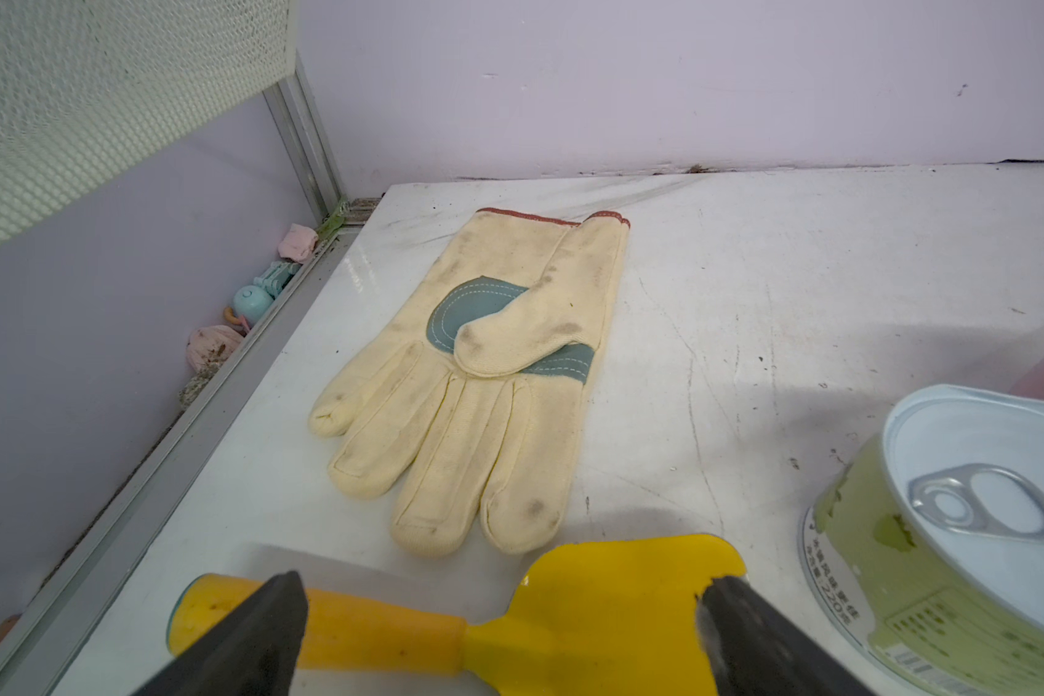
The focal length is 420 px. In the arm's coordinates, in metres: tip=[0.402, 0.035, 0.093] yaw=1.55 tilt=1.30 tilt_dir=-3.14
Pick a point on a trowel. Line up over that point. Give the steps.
Trowel: pixel (599, 615)
Where the gripper would land: (530, 679)
Error right in the picture ≈ 0.026 m
Error up in the picture ≈ 0.018 m
Picture right, in the arm's axes = (cos(yaw), sin(yaw)) = (cos(1.55), sin(1.55)) = (0.021, 1.000)
Picture up, in the arm's axes = (-sin(yaw), cos(yaw)) = (-1.000, 0.021)
Move = error right × picture right + error up × picture up = 0.026 × (0.021, 1.000) + 0.018 × (-1.000, 0.021) = (-0.017, 0.026) m
Target = tip + move = (0.402, 0.035) + (-0.017, 0.026) = (0.385, 0.061) m
Distance to move = √((-0.017)² + 0.026²) = 0.031 m
Lined up before the move (within 0.02 m)? 0.031 ≥ 0.02, so no
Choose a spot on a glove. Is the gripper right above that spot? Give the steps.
Glove: pixel (484, 384)
Where the gripper would land: (530, 679)
Error right in the picture ≈ -0.020 m
Error up in the picture ≈ 0.122 m
Picture right, in the arm's axes = (cos(yaw), sin(yaw)) = (cos(1.55), sin(1.55)) = (0.021, 1.000)
Picture up, in the arm's axes = (-sin(yaw), cos(yaw)) = (-1.000, 0.021)
Move = error right × picture right + error up × picture up = -0.020 × (0.021, 1.000) + 0.122 × (-1.000, 0.021) = (-0.122, -0.017) m
Target = tip + move = (0.402, 0.035) + (-0.122, -0.017) = (0.280, 0.018) m
Distance to move = √((-0.122)² + (-0.017)²) = 0.123 m
Lined up (within 0.02 m)? 0.123 ≥ 0.02, so no
